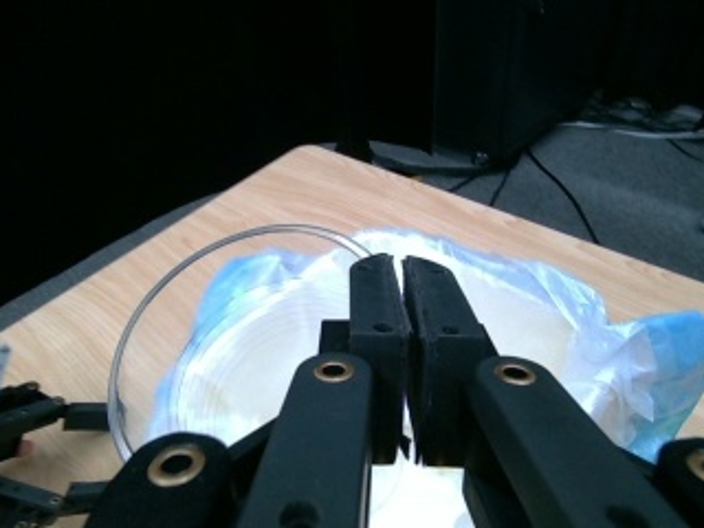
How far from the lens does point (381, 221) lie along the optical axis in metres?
0.535

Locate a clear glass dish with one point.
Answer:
[199,258]

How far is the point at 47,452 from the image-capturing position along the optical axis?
1.240 ft

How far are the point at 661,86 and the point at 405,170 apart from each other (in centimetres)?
104.1

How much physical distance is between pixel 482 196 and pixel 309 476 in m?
1.640

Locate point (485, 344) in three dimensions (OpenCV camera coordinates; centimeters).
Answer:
(2.1, 1.3, 7.7)

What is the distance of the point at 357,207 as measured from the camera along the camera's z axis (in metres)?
0.560

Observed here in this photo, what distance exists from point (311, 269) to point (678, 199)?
1.593 metres

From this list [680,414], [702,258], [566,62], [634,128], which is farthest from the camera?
[634,128]

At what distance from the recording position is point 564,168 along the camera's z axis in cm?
167.0

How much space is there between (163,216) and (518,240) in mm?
908

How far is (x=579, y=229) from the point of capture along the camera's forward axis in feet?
4.694

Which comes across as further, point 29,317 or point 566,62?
point 566,62

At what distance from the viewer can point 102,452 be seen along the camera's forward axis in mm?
372

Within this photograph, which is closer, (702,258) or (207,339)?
(207,339)

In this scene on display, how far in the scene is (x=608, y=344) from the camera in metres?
0.191

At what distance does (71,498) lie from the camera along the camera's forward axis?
0.305 meters

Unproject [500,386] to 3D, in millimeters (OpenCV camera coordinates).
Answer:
(21, 17, 67)
